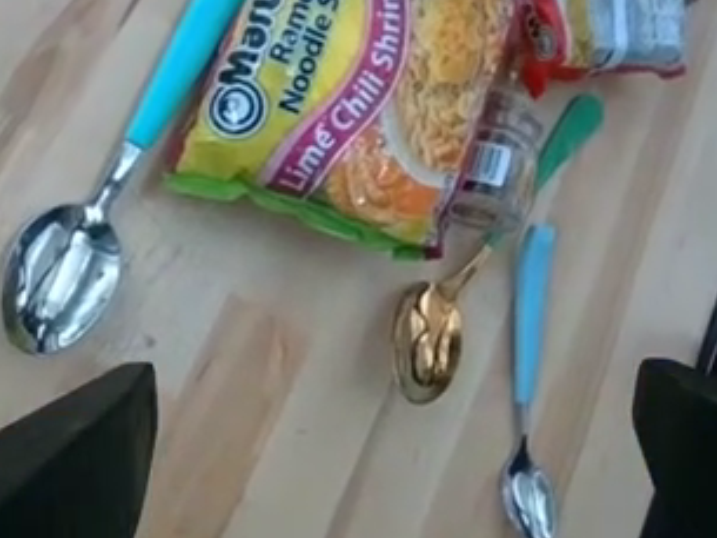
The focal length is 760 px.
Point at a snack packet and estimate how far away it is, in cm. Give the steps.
Location: (334, 113)
Edge pixels: (234, 30), (479, 112)
Apparent size = √((479 - 234)² + (112 - 30)²) = 258 px
Real size ≈ 10.1 cm
Distance from the camera = focal length · real size / apparent size = 760 · 10.1 / 258 = 29.8 cm
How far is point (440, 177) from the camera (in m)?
0.300
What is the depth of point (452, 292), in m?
0.351
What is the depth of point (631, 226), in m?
0.418
